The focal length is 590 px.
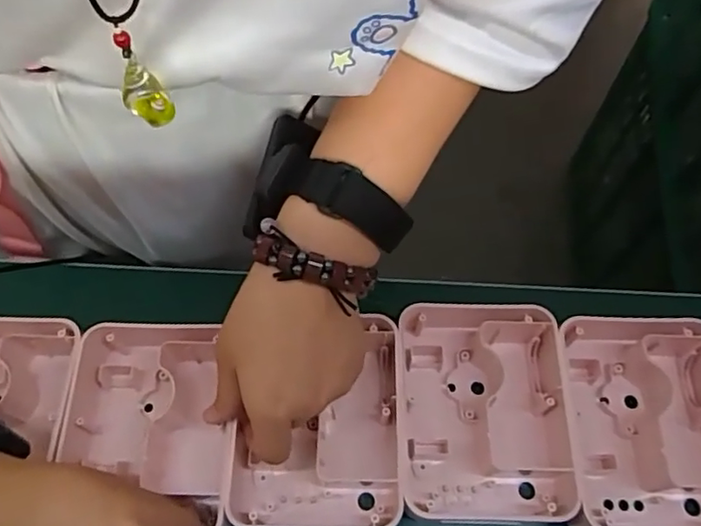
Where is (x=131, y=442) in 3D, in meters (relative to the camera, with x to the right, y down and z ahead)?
(-0.139, 0.114, 0.365)

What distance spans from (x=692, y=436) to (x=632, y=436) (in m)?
0.041

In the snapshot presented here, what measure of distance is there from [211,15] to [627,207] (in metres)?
0.923

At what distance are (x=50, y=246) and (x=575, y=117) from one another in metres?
1.075

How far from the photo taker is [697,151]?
0.806 m

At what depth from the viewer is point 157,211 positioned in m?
0.370

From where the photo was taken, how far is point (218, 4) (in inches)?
8.58

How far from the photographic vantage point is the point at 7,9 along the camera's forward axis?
0.648ft

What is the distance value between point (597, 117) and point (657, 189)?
36.4 centimetres

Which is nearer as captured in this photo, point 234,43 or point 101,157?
point 234,43

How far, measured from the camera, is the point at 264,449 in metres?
0.319

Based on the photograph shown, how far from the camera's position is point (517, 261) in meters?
1.194

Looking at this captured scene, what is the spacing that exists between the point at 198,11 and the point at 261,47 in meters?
0.027

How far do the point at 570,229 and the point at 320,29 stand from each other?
105.1cm

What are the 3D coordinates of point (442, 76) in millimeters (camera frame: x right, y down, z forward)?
(45, -91, 294)

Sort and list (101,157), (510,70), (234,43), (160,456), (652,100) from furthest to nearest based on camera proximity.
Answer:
(652,100)
(160,456)
(101,157)
(510,70)
(234,43)

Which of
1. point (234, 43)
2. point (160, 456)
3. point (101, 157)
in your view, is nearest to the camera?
point (234, 43)

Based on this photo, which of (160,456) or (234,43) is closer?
(234,43)

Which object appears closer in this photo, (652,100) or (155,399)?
(155,399)

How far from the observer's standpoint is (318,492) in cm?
35.2

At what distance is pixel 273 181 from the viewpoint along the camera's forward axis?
0.313 m

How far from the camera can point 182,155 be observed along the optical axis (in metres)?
0.346

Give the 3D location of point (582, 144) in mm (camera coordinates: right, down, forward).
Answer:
(481, -243, 1233)
